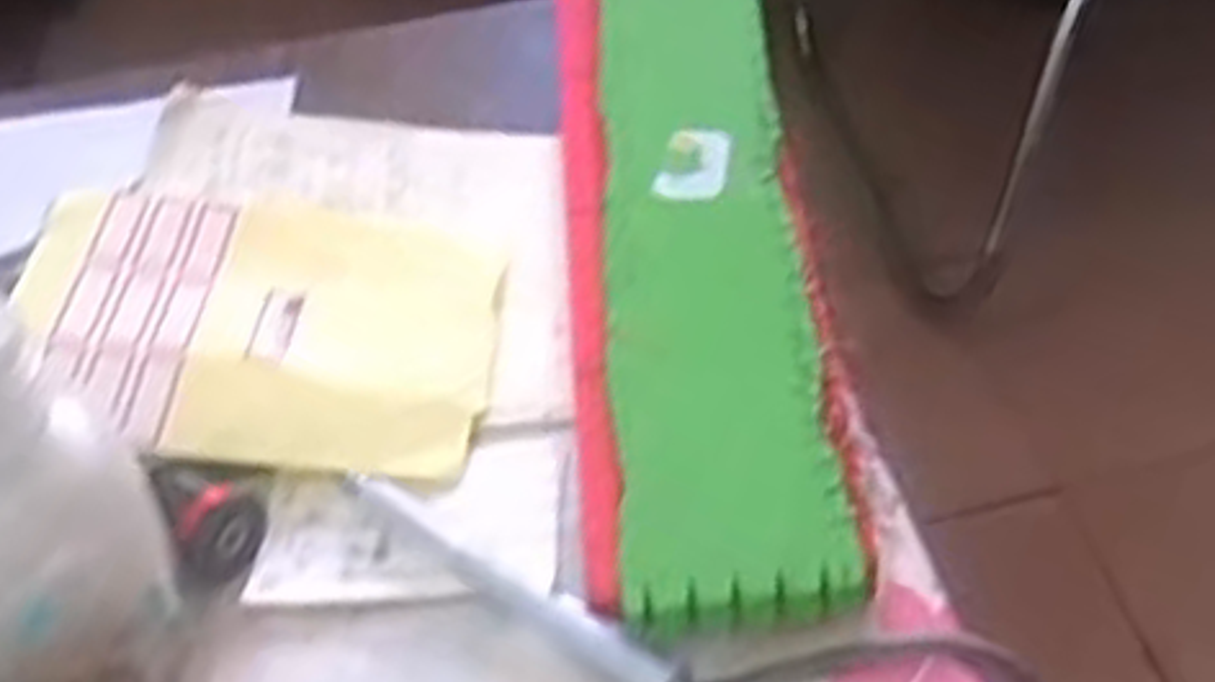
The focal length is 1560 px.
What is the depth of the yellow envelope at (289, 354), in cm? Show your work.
Opposite edges: (10, 304), (495, 361)
True span ~ 16.0 cm
Span in the image = sqrt((495 - 10)**2 + (361 - 304)**2) = 488 px
Depth = focal length * true span / span in the image = 1560 * 16.0 / 488 = 51.1 cm
